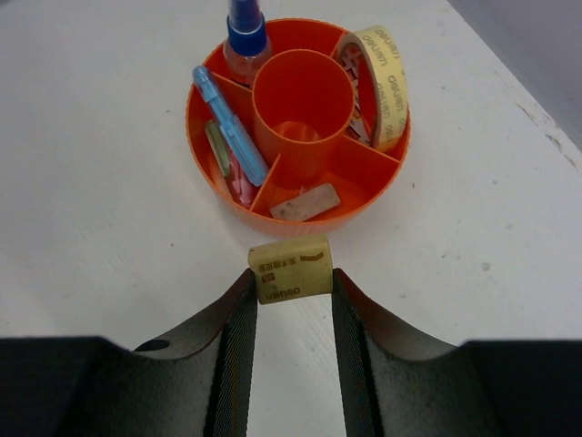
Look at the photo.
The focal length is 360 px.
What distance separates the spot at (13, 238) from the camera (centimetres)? 29.4cm.
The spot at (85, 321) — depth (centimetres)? 28.6cm.
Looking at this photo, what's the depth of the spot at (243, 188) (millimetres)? 241mm.
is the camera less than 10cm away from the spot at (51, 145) No.
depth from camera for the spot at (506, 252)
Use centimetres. 32.8cm.
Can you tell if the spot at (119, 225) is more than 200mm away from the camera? Yes.
